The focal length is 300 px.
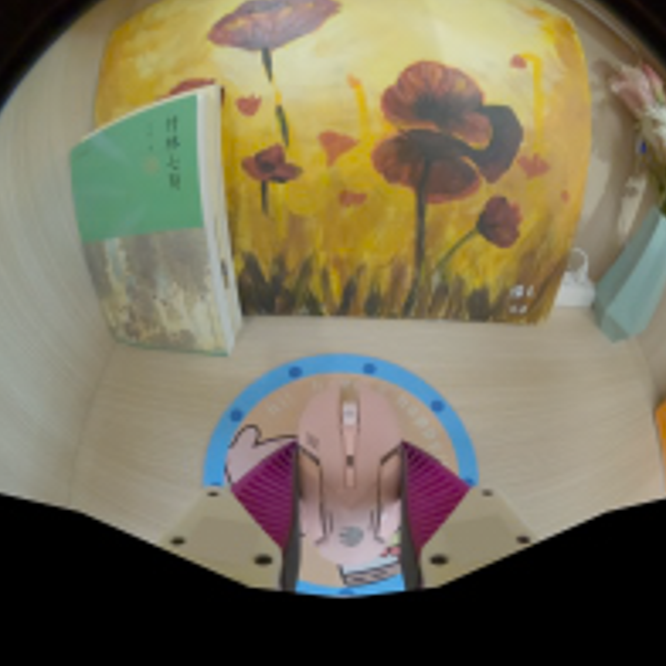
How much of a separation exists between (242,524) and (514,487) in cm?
21.7

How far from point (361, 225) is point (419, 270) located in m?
0.066

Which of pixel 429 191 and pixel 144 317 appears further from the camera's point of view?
pixel 144 317

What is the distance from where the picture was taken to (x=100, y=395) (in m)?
0.246

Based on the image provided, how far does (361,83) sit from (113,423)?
1.225 ft

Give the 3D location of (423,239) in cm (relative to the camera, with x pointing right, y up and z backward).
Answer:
(7.6, 8.0, -23.7)

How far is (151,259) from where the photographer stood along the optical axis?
221 mm

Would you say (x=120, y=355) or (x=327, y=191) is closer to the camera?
(x=327, y=191)

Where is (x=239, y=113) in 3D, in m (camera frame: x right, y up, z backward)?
(-0.077, 0.175, -0.181)

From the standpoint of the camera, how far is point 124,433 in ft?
0.727

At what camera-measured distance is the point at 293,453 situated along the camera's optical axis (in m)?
0.132

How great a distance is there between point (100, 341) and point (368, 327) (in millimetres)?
308

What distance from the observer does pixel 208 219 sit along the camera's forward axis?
202 mm

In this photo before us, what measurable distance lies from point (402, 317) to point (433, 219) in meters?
0.104

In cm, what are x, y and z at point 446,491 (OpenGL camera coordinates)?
(4.4, -6.2, -9.9)

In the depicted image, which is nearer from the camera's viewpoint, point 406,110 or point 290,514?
point 290,514

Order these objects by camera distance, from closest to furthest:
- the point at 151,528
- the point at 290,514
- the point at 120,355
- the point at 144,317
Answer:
the point at 290,514 < the point at 151,528 < the point at 144,317 < the point at 120,355

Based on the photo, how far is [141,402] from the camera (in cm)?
24.4

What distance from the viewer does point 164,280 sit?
0.766ft

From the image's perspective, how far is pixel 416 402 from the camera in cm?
24.2

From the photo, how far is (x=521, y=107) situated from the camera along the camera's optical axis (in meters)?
0.145

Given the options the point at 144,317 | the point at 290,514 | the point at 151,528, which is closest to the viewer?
the point at 290,514

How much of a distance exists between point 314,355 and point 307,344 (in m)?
0.014
